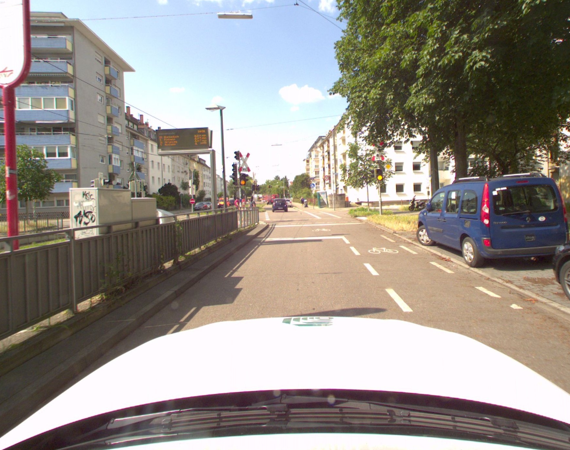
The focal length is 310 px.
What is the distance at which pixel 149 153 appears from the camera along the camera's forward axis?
62361 millimetres

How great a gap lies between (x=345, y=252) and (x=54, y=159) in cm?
4025

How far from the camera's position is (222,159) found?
1110cm

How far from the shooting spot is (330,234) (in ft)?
40.4

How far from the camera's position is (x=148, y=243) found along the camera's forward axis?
544 centimetres

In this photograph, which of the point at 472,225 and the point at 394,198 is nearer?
the point at 472,225

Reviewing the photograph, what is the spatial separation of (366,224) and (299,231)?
4.18 metres

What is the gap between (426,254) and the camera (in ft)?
25.7

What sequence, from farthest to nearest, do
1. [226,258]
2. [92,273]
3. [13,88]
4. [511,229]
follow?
1. [226,258]
2. [511,229]
3. [92,273]
4. [13,88]

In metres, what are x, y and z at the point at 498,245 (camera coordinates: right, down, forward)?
(4.06, 0.38, 5.81)

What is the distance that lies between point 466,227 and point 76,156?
43152 mm

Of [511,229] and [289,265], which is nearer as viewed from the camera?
[511,229]

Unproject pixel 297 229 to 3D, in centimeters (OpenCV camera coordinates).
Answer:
(64, 19, 1470)

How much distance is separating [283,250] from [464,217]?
15.4 ft

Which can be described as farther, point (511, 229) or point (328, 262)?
point (328, 262)

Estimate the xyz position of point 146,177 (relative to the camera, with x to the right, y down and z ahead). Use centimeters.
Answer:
(-2628, -923, 6155)

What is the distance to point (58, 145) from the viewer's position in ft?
120

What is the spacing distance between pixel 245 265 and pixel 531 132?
18.5 meters

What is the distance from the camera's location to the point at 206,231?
27.9 ft

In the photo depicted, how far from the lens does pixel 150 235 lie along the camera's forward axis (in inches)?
207

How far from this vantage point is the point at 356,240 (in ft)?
35.1

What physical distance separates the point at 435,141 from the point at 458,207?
39.3 ft

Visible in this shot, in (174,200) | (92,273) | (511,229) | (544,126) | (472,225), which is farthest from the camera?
(174,200)
